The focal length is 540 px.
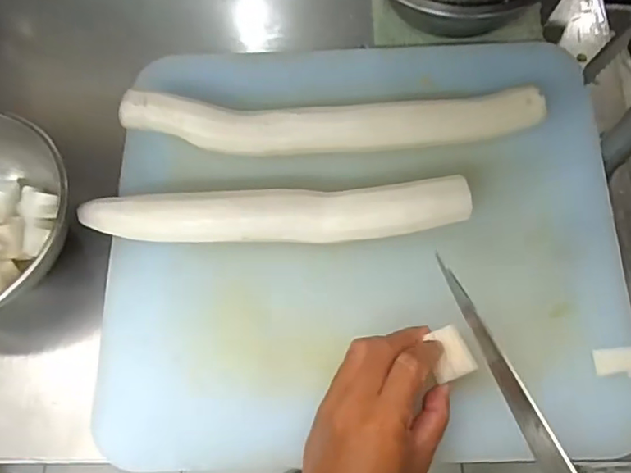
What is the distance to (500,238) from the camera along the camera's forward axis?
1.380ft

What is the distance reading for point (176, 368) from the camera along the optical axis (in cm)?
40.0

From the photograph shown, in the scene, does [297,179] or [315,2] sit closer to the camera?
[297,179]

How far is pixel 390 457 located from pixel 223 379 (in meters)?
0.142

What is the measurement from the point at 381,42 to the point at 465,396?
0.337m

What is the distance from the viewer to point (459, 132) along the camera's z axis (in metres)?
0.424

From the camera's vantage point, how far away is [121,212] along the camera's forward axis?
1.368 feet

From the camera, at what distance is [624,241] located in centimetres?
43.7

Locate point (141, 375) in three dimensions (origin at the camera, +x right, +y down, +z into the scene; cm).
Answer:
(-12.4, 9.9, 39.6)

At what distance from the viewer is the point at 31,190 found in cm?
47.4

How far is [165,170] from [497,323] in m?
0.293

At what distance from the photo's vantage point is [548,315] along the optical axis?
0.394 m

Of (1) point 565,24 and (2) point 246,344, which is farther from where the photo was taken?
(1) point 565,24

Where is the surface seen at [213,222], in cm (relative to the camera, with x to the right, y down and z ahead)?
(-7.5, -1.0, 40.8)

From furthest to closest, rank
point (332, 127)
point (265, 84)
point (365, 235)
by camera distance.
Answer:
point (265, 84) > point (332, 127) > point (365, 235)

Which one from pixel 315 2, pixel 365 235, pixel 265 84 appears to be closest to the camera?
pixel 365 235

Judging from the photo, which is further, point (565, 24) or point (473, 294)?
point (565, 24)

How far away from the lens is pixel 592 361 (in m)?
0.378

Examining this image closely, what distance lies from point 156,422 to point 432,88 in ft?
1.108

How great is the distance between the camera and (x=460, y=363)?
35.9 cm

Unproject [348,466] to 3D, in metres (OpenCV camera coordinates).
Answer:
(0.020, 0.137, 0.323)

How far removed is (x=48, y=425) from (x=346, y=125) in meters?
0.332

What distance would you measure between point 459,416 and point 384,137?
0.221 metres
